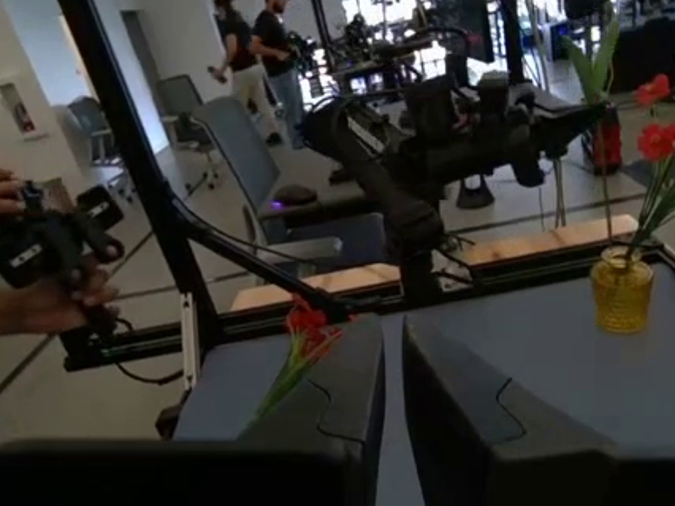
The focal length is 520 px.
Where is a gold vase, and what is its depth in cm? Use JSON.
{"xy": [620, 278], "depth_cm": 64.9}
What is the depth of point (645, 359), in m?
0.619
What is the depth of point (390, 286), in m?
0.890
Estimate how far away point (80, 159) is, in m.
5.065
